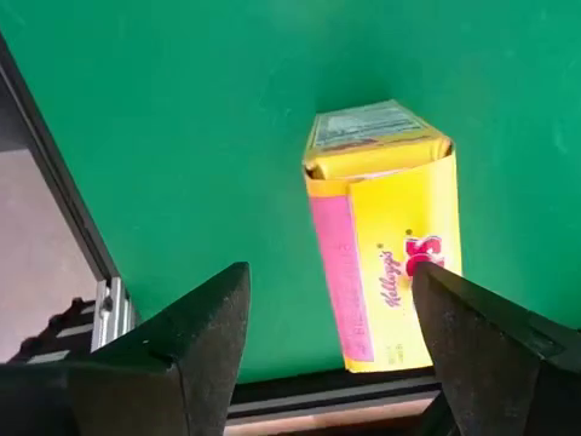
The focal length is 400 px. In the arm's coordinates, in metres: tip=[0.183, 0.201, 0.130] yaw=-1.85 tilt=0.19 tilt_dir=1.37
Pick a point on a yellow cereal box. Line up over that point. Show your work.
Yellow cereal box: pixel (385, 230)
Where the gripper would land: (344, 264)
Error right in the image ≈ 0.011 m
Error up in the image ≈ 0.012 m
Image right, in the arm's axes = (cos(yaw), sin(yaw)) = (cos(-1.85), sin(-1.85)) = (-0.276, -0.961)
Image up, in the arm's axes = (-sin(yaw), cos(yaw)) = (0.961, -0.276)
Move = error right · image right + error up · image up = 0.011 · (-0.276, -0.961) + 0.012 · (0.961, -0.276) = (0.008, -0.014) m
Target = tip + move = (0.183, 0.201) + (0.008, -0.014) = (0.191, 0.187) m
Distance to move = √(0.008² + (-0.014)²) = 0.016 m
Lined up to begin with (within 0.02 m)? 0.016 < 0.02, so yes
